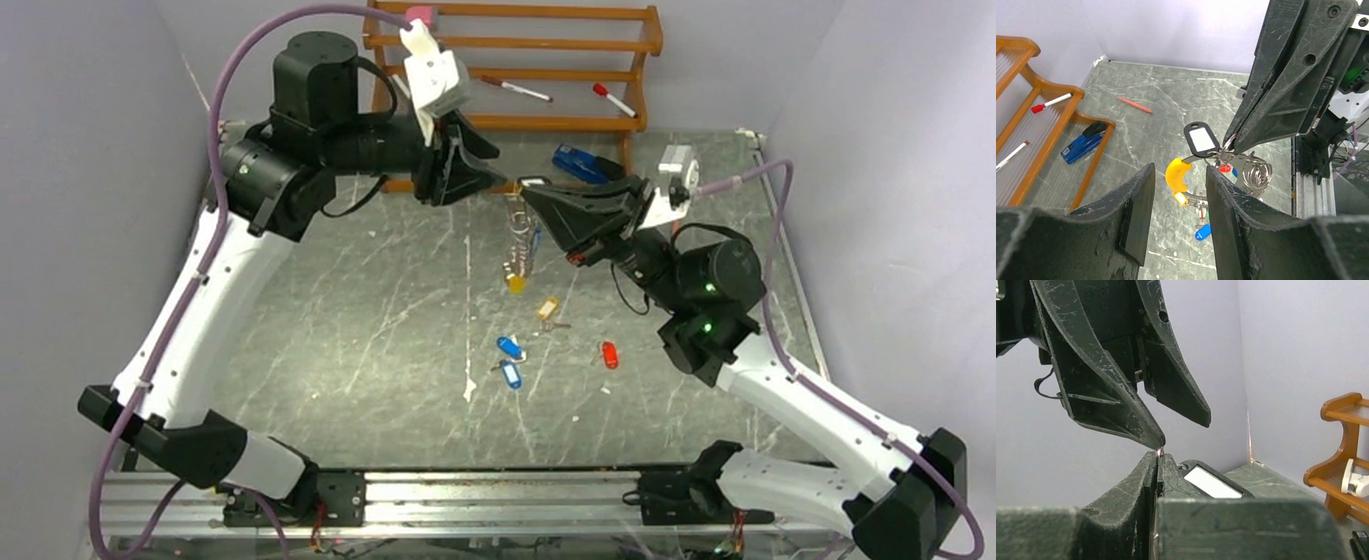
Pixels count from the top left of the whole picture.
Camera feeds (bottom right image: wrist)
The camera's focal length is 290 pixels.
[request] Estimate the real-world distance between point (1141, 348) and point (1338, 516).
a) 33.7 cm b) 17.1 cm c) 8.6 cm d) 66.6 cm
[reply] d
[request] Give me the range from the camera to point (1219, 312).
a) 84.0 cm b) 53.8 cm c) 22.0 cm d) 34.4 cm
[reply] a
[request] What is the Euclidean distance between point (1357, 415) and point (1351, 463)?
a) 7.0 cm b) 10.6 cm
[reply] b
[request] How far is point (1219, 312) from point (1335, 458)?
a) 94.0 cm b) 50.1 cm
[reply] b
